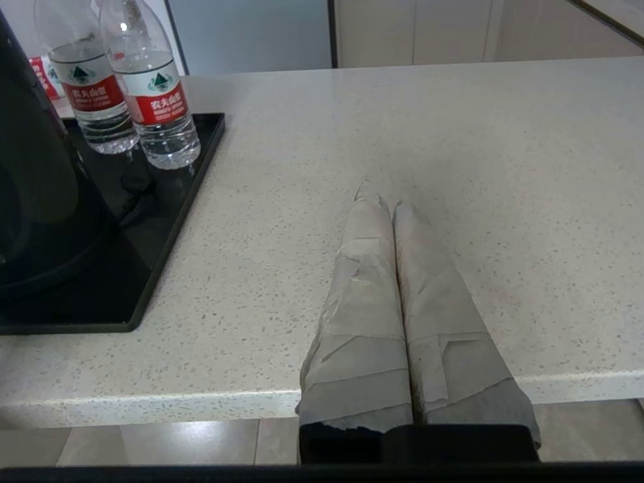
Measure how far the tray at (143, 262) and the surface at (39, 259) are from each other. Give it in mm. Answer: 82
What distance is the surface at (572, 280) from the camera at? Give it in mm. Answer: 333
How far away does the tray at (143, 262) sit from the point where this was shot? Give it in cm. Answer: 40.1
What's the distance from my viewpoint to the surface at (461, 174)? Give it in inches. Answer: 17.7
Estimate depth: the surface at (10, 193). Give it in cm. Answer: 33.9
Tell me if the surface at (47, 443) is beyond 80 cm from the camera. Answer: yes
